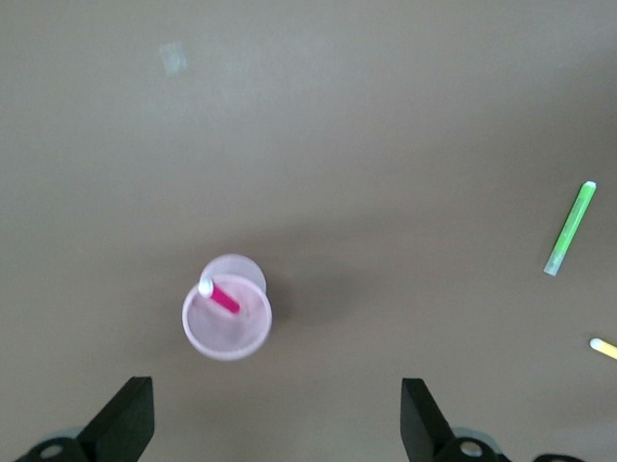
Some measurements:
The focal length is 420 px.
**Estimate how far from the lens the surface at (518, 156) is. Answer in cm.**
Maybe 53.0 cm.

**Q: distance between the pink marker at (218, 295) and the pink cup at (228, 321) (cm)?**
The distance is about 6.0 cm.

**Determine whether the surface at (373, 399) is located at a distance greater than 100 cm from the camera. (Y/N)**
N

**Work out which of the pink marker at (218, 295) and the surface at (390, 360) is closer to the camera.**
The pink marker at (218, 295) is in front.

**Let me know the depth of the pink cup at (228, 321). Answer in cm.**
49.3 cm from the camera.

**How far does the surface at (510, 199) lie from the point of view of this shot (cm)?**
Roughly 54.1 cm from the viewpoint.

